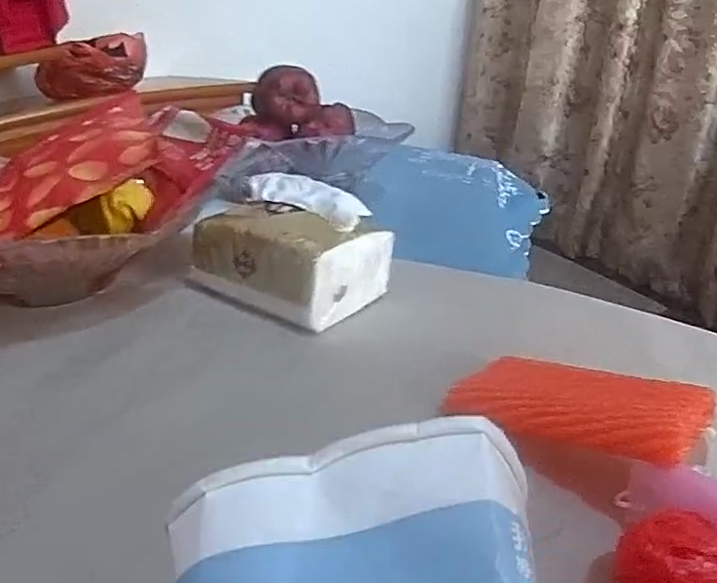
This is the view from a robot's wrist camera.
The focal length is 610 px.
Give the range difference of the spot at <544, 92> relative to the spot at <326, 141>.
The camera's distance to the spot at <544, 92> is greater than its distance to the spot at <326, 141> by 156.2 centimetres.

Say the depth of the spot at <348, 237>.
The spot at <348, 237> sits 39.7 centimetres from the camera.

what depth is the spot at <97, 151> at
From the look of it, the spot at <97, 151> is 39.1 centimetres from the camera.

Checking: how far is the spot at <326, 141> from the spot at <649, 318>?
The segment joining the spot at <326, 141> and the spot at <649, 318> has a length of 33.2 centimetres.

